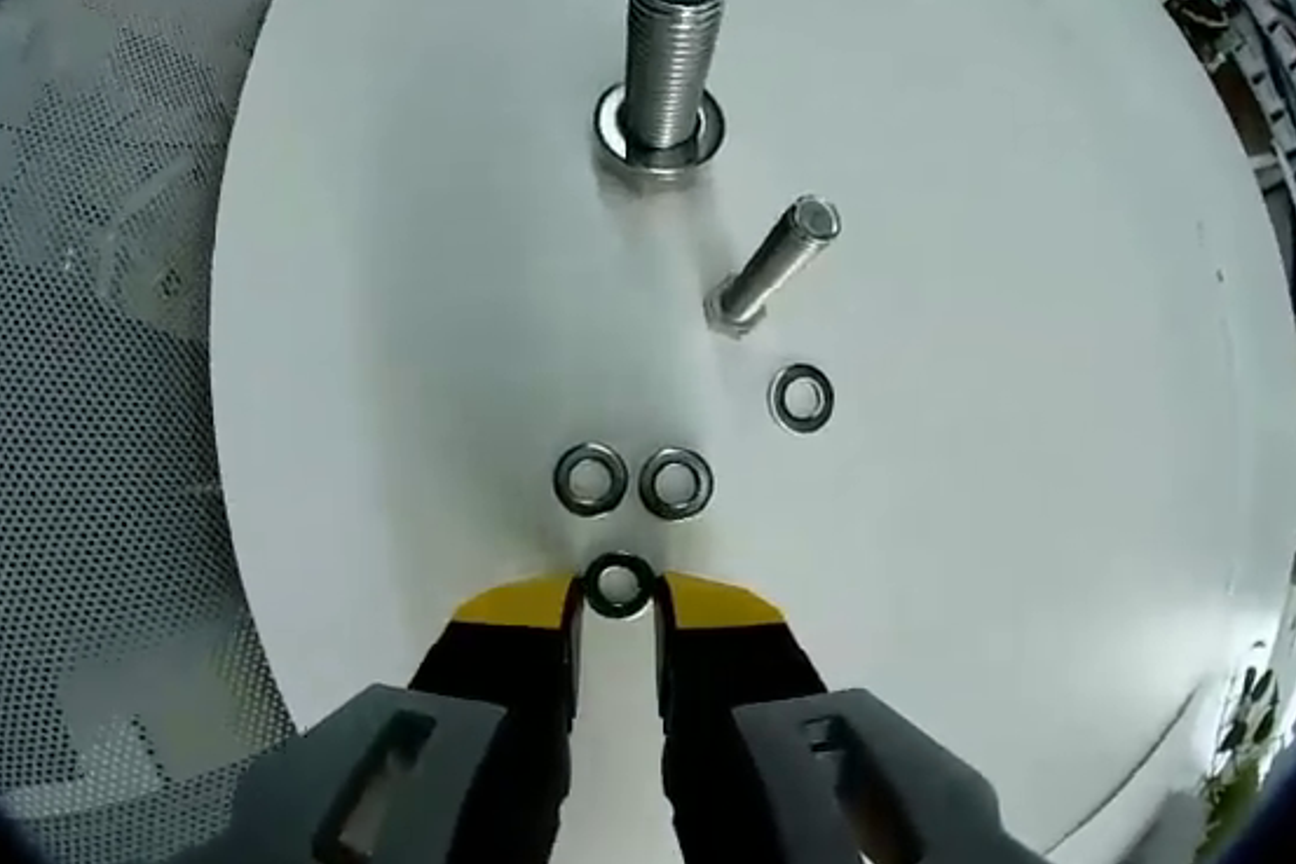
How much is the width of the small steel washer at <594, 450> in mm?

20 mm

